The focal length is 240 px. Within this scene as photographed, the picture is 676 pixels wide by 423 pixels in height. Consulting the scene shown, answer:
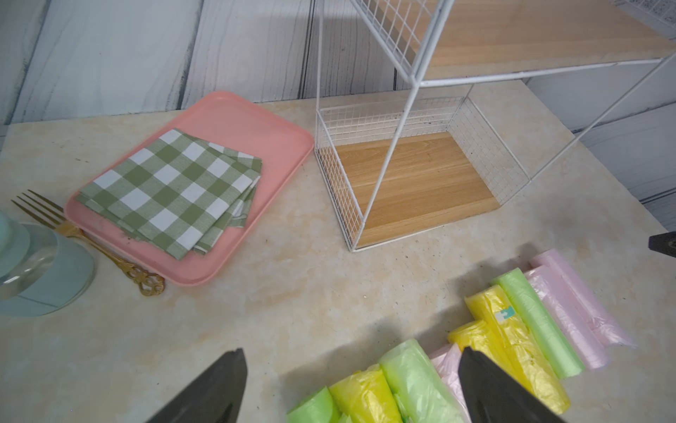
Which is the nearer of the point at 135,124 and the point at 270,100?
the point at 135,124

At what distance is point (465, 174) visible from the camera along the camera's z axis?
44.7cm

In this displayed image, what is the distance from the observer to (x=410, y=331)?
1.019ft

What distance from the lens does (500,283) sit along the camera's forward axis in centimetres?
32.5

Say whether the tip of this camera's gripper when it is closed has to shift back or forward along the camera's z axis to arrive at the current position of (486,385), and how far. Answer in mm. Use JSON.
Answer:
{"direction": "back", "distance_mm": 20}

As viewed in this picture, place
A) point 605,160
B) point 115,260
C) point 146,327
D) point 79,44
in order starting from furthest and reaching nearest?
point 605,160 > point 79,44 > point 115,260 > point 146,327

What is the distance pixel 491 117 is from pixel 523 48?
0.458 m

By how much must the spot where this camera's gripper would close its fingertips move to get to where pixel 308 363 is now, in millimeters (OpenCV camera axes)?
(-44, 101, 180)

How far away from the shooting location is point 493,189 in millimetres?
455

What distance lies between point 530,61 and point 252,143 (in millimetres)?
375

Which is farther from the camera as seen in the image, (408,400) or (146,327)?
(146,327)

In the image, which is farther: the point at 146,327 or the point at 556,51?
the point at 146,327

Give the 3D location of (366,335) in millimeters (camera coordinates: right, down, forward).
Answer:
(25, 131, 300)

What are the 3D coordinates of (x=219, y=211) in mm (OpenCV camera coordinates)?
(-173, -15, 323)

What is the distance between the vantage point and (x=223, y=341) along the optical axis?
0.887 ft

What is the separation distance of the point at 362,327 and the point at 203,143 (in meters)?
0.349

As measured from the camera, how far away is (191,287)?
29.1 cm

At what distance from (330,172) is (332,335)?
0.723ft

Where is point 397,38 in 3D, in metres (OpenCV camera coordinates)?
(0.035, -0.118, 0.161)

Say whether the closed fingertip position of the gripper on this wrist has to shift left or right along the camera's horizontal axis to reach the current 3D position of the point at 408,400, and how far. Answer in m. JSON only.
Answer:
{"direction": "right", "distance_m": 0.061}

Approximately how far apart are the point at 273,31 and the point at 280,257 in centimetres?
36.3

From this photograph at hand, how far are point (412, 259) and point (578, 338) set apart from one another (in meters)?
0.223

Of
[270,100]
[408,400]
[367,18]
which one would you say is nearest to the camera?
[367,18]

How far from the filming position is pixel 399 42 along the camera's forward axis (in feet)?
0.525

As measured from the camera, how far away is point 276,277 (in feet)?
1.026

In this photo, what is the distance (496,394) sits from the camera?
0.070 metres

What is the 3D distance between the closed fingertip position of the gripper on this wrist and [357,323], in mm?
220
